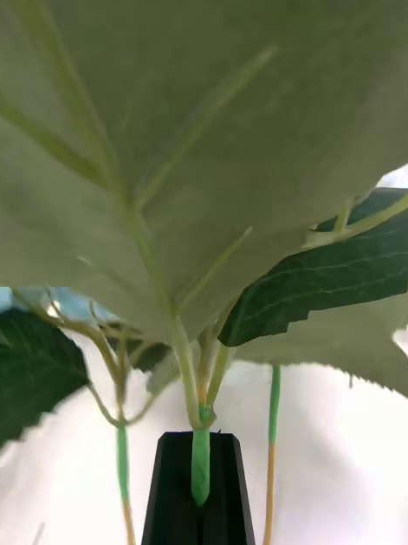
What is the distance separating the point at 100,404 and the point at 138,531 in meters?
0.069

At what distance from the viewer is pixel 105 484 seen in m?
0.186

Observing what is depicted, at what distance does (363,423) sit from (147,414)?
128mm

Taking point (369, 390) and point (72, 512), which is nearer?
point (72, 512)

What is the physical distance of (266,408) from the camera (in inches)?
8.02

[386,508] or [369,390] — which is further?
[369,390]

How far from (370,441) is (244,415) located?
74 millimetres

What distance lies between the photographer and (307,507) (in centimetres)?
18.2

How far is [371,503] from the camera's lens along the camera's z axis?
0.599 feet

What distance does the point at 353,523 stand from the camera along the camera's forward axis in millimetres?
179

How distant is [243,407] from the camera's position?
0.669 feet

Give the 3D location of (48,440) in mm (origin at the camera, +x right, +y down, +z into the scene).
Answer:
(-90, 98, 195)

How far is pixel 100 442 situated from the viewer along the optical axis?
19.5 centimetres

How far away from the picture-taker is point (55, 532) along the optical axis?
6.95 inches

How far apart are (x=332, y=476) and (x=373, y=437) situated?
1.33 inches

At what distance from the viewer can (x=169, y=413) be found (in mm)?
202

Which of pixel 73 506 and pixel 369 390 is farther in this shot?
pixel 369 390

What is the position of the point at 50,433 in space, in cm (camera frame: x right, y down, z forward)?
(-9.0, 9.5, 19.6)

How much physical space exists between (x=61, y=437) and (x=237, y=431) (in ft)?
0.337

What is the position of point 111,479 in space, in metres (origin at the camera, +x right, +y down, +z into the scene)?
(-0.052, 0.116, 0.187)
